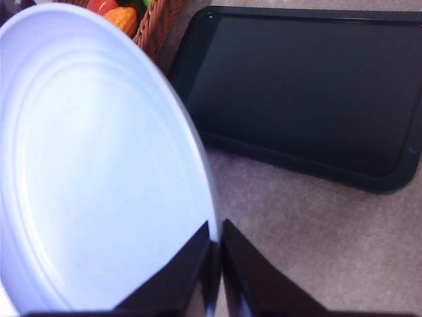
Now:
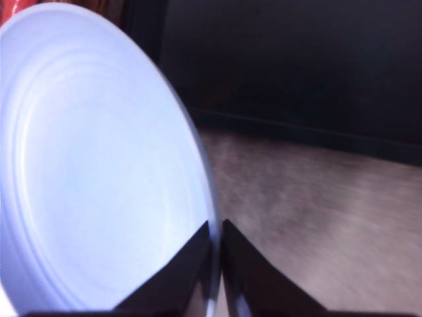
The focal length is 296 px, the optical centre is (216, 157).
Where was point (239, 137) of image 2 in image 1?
[252, 161]
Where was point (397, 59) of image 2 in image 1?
[366, 125]
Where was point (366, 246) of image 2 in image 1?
[336, 245]
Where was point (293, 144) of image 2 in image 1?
[292, 170]
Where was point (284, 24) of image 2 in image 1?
[295, 92]
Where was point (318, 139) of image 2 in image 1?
[310, 169]
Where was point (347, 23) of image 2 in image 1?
[337, 99]
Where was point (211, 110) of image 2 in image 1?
[233, 139]
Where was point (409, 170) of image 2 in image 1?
[368, 196]
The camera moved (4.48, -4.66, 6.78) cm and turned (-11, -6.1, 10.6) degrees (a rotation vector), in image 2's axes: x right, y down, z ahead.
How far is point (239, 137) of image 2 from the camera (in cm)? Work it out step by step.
Same point in image 1: (252, 161)
Lens distortion: small
With the camera's turn undone = (252, 161) rotated by (11, 6.1, -10.6) degrees = (280, 93)
Disparity in y = 93 - 137 = -44 px
Pixels from centre = 93 - 157 = -64 px
Depth = (focal length × move down - pixels from centre × move ahead) / disparity = (296 × (-4.66) - (-64) × 6.78) / (-44) = (-1379.36 - (-433.92)) / (-44) = -945.44 / (-44) = 21.5 cm
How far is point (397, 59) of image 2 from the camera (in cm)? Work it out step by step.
Same point in image 1: (366, 125)
Lens distortion: small
With the camera's turn undone = (366, 125) rotated by (11, 6.1, -10.6) degrees = (402, 28)
Disparity in y = 28 - 59 = -31 px
Pixels from centre = 28 - 157 = -129 px
Depth = (focal length × move down - pixels from centre × move ahead) / disparity = (296 × (-4.66) - (-129) × 6.78) / (-31) = (-1379.36 - (-874.62)) / (-31) = -504.74 / (-31) = 16.3 cm
